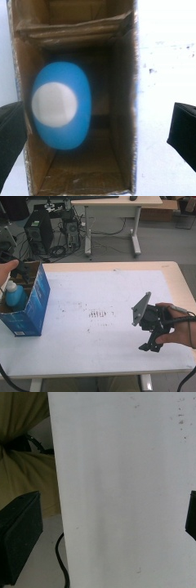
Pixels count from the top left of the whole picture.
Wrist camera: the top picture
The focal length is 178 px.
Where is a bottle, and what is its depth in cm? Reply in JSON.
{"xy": [60, 107], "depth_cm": 12.4}
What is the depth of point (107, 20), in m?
0.146
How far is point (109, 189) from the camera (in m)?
0.173
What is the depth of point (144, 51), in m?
0.311
